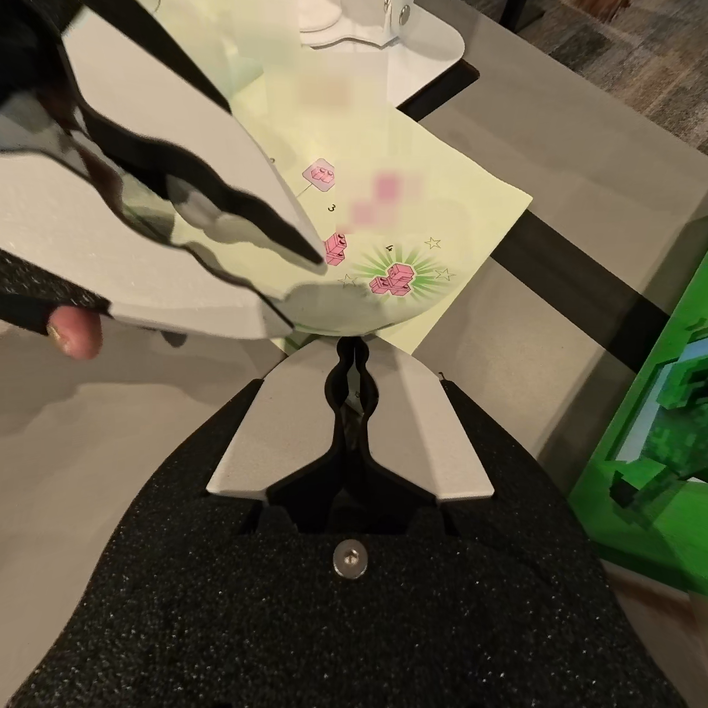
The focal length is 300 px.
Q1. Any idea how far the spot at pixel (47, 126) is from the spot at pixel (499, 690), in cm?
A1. 17.1 centimetres

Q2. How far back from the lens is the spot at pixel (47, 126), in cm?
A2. 9.3 centimetres

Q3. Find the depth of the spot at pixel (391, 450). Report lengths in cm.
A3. 7.2 centimetres

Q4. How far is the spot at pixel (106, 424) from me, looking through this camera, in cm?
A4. 13.7 centimetres

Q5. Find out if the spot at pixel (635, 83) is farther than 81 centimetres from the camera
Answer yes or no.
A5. Yes

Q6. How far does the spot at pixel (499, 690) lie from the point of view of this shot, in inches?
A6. 1.5 inches

